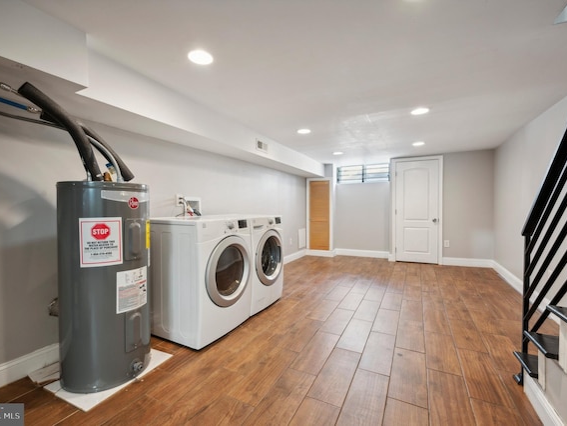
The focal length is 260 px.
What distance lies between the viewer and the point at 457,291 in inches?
135

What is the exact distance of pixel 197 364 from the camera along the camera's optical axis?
1780 millimetres

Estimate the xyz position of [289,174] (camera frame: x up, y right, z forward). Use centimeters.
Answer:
(77, 12, 523)

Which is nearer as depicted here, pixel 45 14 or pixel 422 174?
pixel 45 14

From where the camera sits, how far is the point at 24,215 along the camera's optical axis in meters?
1.60

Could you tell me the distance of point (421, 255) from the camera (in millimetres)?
5063

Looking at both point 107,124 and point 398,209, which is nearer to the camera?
point 107,124

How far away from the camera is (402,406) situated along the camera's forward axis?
1.45 metres

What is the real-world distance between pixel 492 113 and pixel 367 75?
174 cm

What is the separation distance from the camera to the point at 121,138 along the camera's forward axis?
2.17 metres

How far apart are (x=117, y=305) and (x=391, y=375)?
1756 millimetres

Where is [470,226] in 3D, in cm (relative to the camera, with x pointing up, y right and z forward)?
(-24, 329, 476)

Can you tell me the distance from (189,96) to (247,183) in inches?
68.7

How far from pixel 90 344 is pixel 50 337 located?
0.58 metres

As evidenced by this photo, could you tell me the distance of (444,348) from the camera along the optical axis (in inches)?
80.6

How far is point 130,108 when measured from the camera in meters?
1.79

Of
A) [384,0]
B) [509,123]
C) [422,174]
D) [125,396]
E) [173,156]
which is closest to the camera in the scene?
[384,0]

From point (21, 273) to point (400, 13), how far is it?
264cm

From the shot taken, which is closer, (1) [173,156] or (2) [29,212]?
(2) [29,212]

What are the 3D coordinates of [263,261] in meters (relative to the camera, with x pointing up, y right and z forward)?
(-0.53, -0.23, 2.86)

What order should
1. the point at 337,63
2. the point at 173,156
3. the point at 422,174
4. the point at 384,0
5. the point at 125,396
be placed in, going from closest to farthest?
the point at 384,0
the point at 125,396
the point at 337,63
the point at 173,156
the point at 422,174

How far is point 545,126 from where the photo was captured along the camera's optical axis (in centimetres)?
274

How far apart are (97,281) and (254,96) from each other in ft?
5.87
